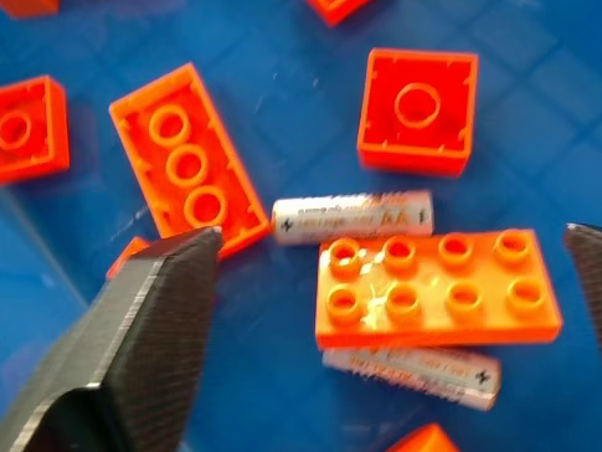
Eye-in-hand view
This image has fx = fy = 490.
camera to the orange brick at (438, 288) longer than camera to the spot at pixel (554, 103)? Nope
At what distance from the camera does the spot at pixel (302, 31) appear? I'd say 16.7 cm.
What's the depth to the spot at pixel (341, 450)? Maybe 13.6 cm.
